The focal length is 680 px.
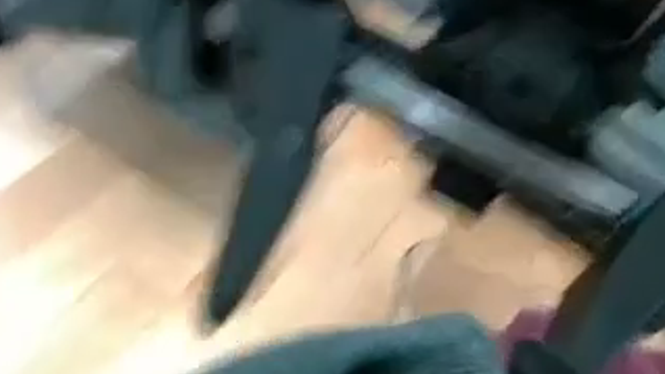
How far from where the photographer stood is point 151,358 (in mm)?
463

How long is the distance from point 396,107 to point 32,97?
44.8 centimetres

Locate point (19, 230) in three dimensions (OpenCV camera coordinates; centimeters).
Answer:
(-21.4, 3.2, 49.2)

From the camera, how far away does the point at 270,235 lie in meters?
0.168

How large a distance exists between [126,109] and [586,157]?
451mm

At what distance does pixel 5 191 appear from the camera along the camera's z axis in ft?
1.666

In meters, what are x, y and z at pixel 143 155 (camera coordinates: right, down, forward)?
(-0.147, -0.023, 0.561)

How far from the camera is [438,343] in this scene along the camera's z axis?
0.084 metres

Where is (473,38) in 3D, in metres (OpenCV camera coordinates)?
(0.041, -0.042, 0.195)

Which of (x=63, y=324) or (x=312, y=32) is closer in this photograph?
(x=312, y=32)

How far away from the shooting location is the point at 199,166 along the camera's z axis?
559 mm

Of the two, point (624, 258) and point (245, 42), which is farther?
point (245, 42)

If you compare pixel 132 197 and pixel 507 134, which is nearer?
pixel 507 134

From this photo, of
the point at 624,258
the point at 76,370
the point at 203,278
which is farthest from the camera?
the point at 203,278

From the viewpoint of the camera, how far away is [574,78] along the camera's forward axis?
0.619ft

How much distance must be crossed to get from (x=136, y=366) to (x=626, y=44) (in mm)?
377

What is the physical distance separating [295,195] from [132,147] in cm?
41.5

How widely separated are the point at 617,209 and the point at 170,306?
37.1cm

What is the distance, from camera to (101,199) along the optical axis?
53.3cm

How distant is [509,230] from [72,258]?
411 mm

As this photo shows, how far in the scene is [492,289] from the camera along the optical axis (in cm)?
61.8

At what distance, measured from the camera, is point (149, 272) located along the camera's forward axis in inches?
19.88

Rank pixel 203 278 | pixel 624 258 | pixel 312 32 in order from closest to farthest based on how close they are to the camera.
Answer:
pixel 624 258
pixel 312 32
pixel 203 278
